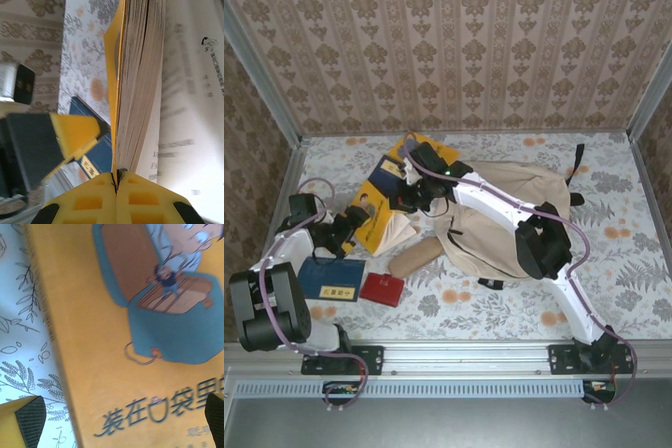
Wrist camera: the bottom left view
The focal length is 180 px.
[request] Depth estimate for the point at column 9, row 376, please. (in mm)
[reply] roughly 121 mm
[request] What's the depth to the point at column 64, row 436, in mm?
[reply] roughly 163 mm
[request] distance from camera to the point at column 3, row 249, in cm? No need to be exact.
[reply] roughly 10 cm
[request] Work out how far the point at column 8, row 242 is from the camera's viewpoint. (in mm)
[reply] roughly 103 mm
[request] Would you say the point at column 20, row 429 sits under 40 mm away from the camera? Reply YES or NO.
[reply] NO
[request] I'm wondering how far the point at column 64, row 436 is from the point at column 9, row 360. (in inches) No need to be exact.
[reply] roughly 4 in
